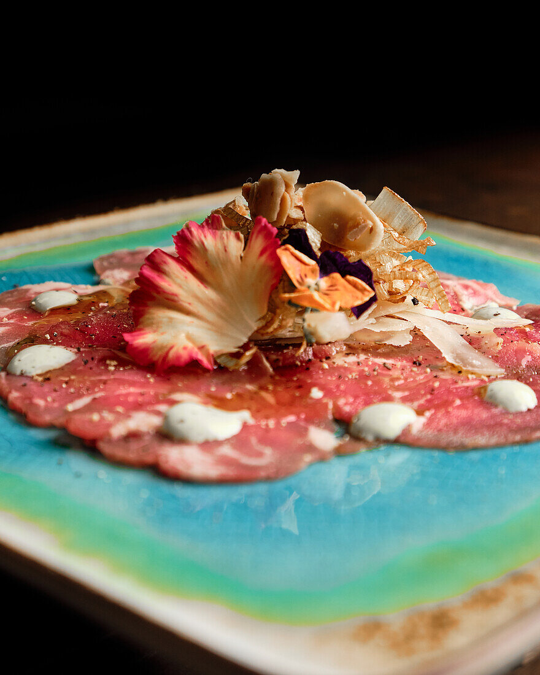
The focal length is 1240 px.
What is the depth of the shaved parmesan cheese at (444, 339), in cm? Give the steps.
Edge pixels: (397, 312), (503, 372)
Real size ~ 3.0 cm
Size in pixels = sqrt((503 - 397)**2 + (372 - 312)**2) = 122 px
Depth = focal length * real size / size in pixels = 1240 * 3.0 / 122 = 30.5 cm
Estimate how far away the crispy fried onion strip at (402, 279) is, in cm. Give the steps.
Edge pixels: (365, 259), (449, 309)
Real size ~ 2.5 cm
Size in pixels = sqrt((449 - 365)**2 + (309 - 259)**2) = 98 px
Depth = focal length * real size / size in pixels = 1240 * 2.5 / 98 = 31.6 cm
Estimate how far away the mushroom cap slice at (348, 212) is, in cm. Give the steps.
Edge pixels: (303, 194), (381, 239)
Real size ~ 2.3 cm
Size in pixels = sqrt((381 - 303)**2 + (239 - 194)**2) = 90 px
Depth = focal length * real size / size in pixels = 1240 * 2.3 / 90 = 31.7 cm
